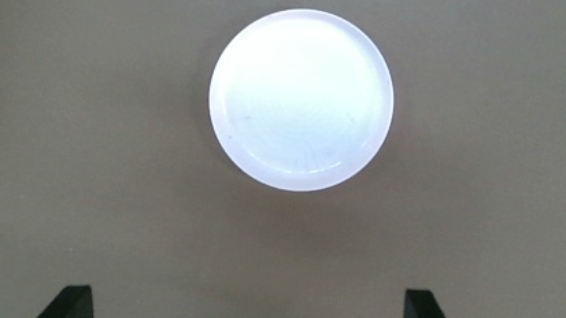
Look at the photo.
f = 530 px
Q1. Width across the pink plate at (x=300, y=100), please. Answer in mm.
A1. 184 mm

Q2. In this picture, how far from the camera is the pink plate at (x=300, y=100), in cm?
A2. 54.0 cm

